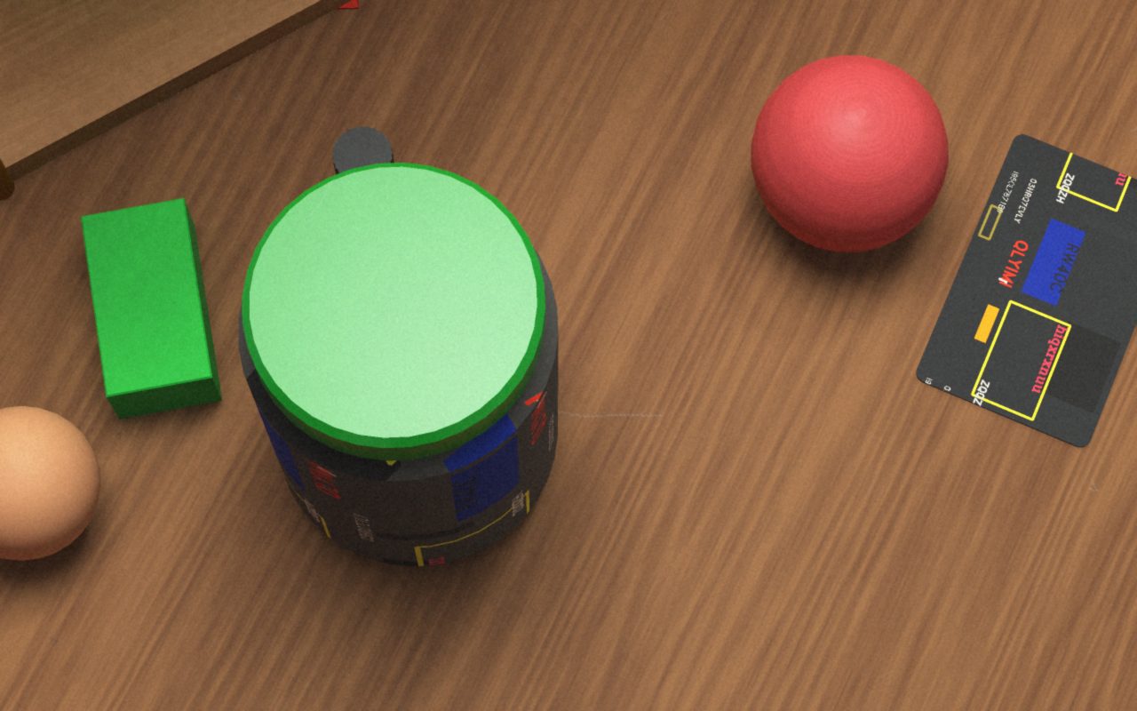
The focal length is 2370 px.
Input: Pixel column 894, row 105 is how far from the camera?
Output: around 66.0 cm
Input: How much distance lies between the ball at pixel column 849, row 153 and the block at pixel column 150, row 308, point to point?
Output: around 20.2 cm
Input: Work out how far the block at pixel column 150, row 308 is from the camera's viewpoint.
Output: around 67.4 cm
Input: depth from camera for the ball at pixel column 849, row 153
Output: around 65.6 cm
